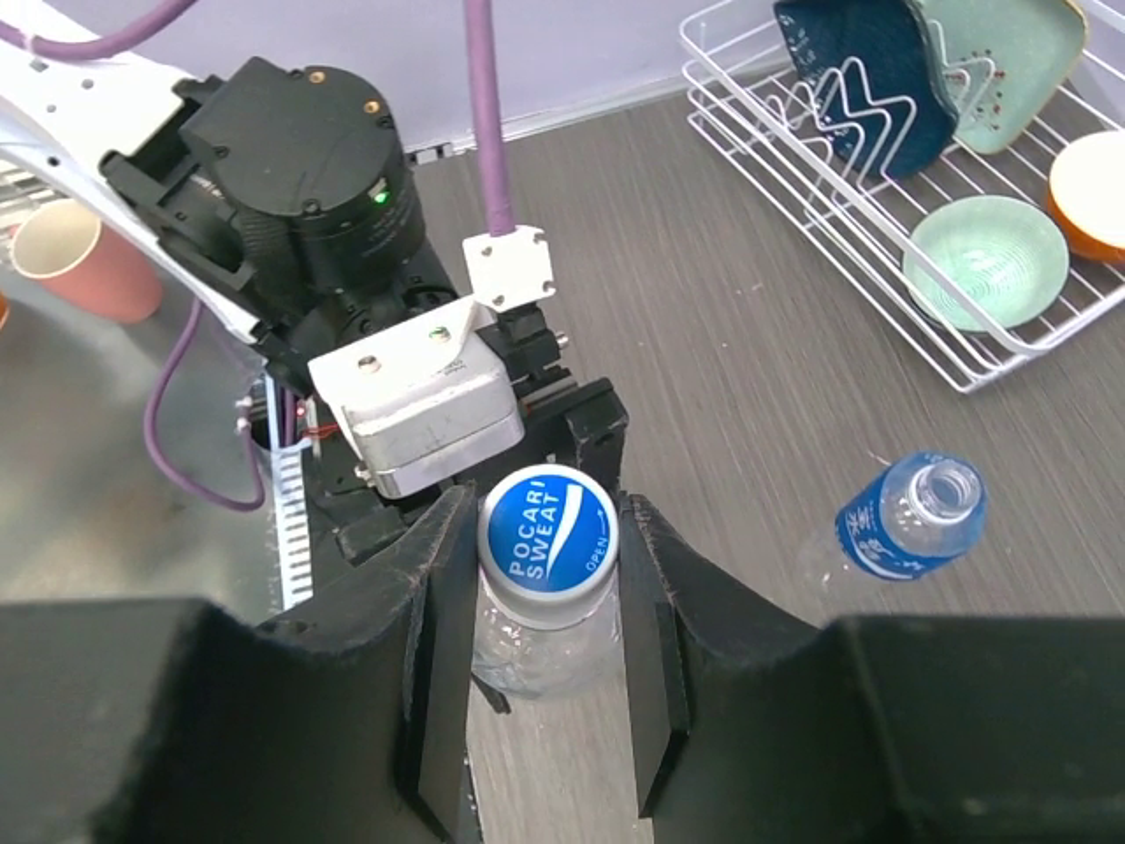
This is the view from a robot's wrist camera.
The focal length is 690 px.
- I need the width of the cap. (Unit: centimeters) Round it. Just the number.
= 2
- How long is the cap at its longest point (centimeters)? Round it. Just the number.
= 3
- Estimate the distance between the camera and the bottle at (549, 628). (Unit: centimeters) Round it. Just the number.
= 13
